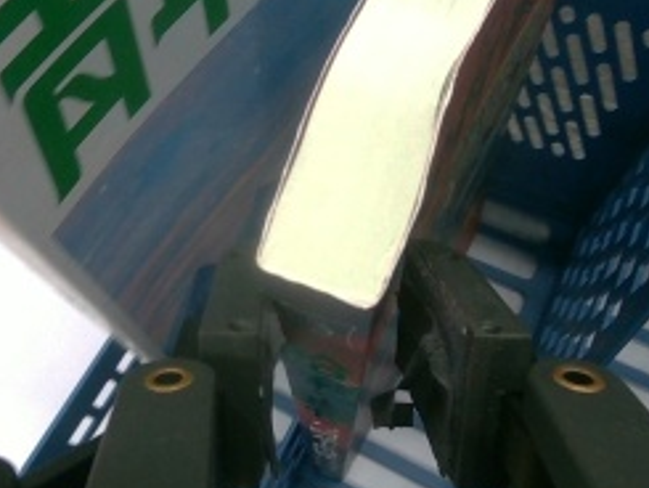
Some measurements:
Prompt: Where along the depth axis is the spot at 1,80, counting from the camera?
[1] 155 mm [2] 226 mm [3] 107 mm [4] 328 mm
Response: [3] 107 mm

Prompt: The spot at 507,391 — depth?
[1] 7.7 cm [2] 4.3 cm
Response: [1] 7.7 cm

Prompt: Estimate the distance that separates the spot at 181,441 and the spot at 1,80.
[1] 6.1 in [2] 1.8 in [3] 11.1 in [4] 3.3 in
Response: [4] 3.3 in

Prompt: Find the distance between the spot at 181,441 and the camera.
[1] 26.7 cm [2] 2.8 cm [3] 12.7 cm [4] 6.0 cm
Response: [4] 6.0 cm

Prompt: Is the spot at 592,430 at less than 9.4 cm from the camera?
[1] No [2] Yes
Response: [2] Yes

